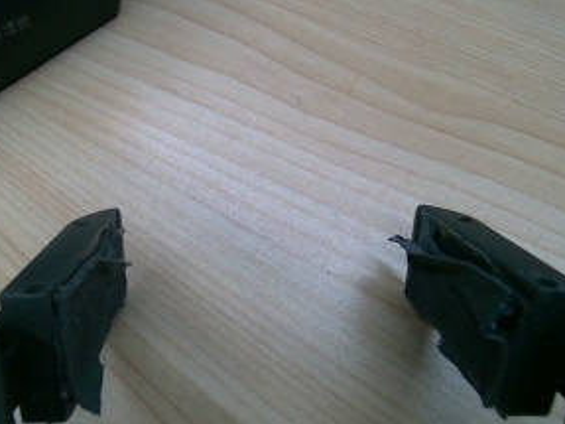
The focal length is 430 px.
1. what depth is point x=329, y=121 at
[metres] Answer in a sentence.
The estimated depth of point x=329, y=121 from the camera is 0.134 m.
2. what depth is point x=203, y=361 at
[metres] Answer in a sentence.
The estimated depth of point x=203, y=361 from the camera is 0.096 m.
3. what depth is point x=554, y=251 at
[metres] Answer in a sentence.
The estimated depth of point x=554, y=251 from the camera is 0.120 m.
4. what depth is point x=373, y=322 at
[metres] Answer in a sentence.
The estimated depth of point x=373, y=322 from the camera is 0.105 m.
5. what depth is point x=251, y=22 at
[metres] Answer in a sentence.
The estimated depth of point x=251, y=22 from the camera is 0.152 m.
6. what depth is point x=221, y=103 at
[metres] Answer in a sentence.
The estimated depth of point x=221, y=103 from the camera is 0.133 m.
